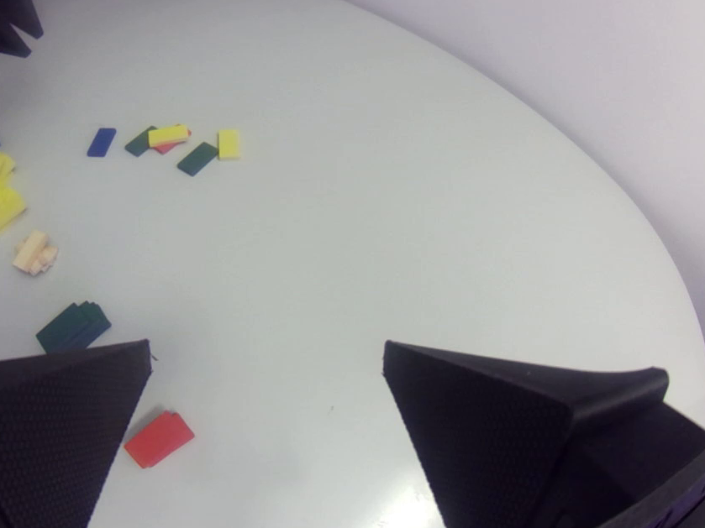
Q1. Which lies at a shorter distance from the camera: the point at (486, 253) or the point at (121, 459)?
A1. The point at (121, 459) is the nearer one.

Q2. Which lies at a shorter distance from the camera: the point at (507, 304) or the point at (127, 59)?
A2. The point at (507, 304) is the nearer one.

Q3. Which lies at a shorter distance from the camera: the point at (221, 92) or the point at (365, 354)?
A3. The point at (365, 354) is the nearer one.

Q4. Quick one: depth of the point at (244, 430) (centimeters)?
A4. The point at (244, 430) sits about 24.5 cm away.

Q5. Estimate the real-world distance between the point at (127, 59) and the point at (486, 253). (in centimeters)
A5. Best guess: 52.8 cm.

